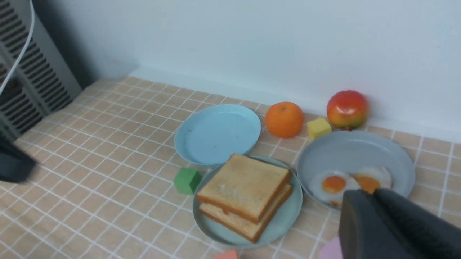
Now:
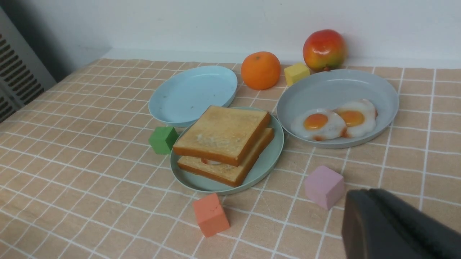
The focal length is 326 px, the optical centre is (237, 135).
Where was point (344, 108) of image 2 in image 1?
[362, 173]
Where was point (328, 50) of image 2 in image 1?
[352, 112]
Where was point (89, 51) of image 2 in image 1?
[117, 65]
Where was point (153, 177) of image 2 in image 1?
[175, 217]
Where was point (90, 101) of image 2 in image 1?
[117, 123]
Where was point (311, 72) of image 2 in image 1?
[333, 129]
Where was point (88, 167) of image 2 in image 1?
[113, 197]
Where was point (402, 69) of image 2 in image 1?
[420, 137]
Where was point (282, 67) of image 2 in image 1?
[305, 116]
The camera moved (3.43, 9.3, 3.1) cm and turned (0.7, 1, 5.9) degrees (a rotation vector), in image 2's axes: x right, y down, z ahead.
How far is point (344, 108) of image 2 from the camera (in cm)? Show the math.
In image 1: (362, 173)
Lens distortion: small
Corrected for the turn = (362, 173) rotated by (-0.7, -1, -5.9) degrees = (359, 164)
Shift in y = 164 - 108 = 56 px
Pixels from centre = 164 - 135 = 29 px
Depth = (focal length * move down - pixels from centre * move ahead) / shift = (326 * 9.3 - 29 * 3.1) / 56 = (3031.8 - 89.9) / 56 = 2941.9 / 56 = 52.5 cm
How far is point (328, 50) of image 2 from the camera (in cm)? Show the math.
In image 1: (352, 112)
Lens distortion: small
Corrected for the turn = (352, 112) rotated by (-0.7, -1, -5.9) degrees = (343, 105)
Shift in y = 105 - 50 = 55 px
Pixels from centre = 105 - 135 = -30 px
Depth = (focal length * move down - pixels from centre * move ahead) / shift = (326 * 9.3 - (-30) * 3.1) / 55 = (3031.8 - (-93)) / 55 = 3124.8 / 55 = 56.8 cm
